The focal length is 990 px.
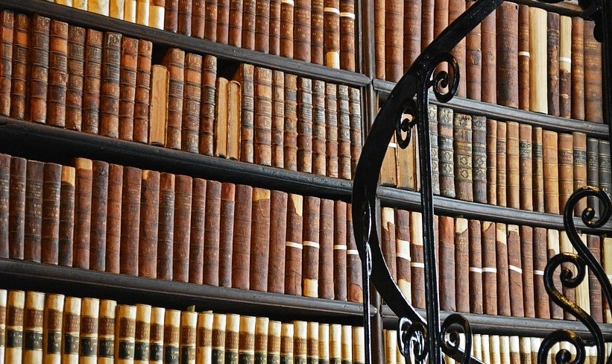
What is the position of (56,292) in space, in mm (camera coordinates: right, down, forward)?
(-613, 272, 2422)

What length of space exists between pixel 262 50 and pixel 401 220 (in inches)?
23.5

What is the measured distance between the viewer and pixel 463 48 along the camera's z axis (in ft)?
9.50

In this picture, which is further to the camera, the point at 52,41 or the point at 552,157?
the point at 552,157

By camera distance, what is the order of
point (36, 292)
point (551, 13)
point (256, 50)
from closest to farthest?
point (36, 292), point (256, 50), point (551, 13)

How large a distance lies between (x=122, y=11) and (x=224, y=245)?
63 centimetres

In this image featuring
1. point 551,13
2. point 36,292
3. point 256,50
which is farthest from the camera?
point 551,13

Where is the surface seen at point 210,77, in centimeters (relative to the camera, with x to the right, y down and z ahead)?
(-24, -27, 253)

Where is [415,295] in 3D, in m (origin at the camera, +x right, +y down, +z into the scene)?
(0.30, 0.30, 2.66)

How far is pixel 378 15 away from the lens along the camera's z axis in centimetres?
281

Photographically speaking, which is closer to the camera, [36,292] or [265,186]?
[36,292]

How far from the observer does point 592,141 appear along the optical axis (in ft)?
10.1

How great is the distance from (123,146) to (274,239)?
45cm

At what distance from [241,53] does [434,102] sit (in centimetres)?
58

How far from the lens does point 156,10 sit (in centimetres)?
249

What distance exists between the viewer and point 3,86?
2.24m

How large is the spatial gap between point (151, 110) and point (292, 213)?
0.45m

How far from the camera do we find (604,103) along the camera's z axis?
10.4 feet

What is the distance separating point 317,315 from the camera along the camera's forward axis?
8.66 feet

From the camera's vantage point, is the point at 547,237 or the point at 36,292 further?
the point at 547,237

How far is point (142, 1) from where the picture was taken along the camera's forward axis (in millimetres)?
2479

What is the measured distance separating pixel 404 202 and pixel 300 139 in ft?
1.18

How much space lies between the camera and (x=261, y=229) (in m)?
2.50
